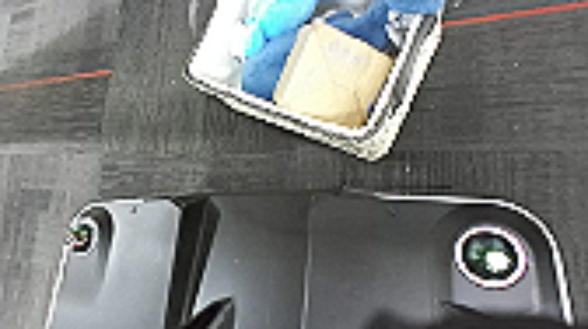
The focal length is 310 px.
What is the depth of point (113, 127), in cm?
88.8
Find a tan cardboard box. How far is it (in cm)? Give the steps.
Location: (334, 71)
Edge pixels: (316, 117), (349, 40)
Size in pixels = sqrt((349 - 316)**2 + (117 - 40)**2) = 84 px
True size ~ 12.5 cm
Distance = focal length * true size / size in pixels = 310 * 12.5 / 84 = 46.1 cm
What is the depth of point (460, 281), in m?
0.283
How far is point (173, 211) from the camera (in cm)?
43.5
